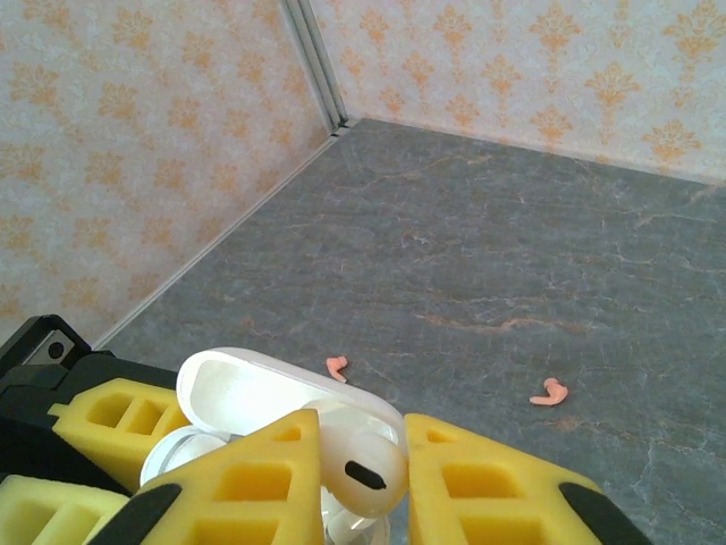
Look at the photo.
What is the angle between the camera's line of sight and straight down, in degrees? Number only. 45
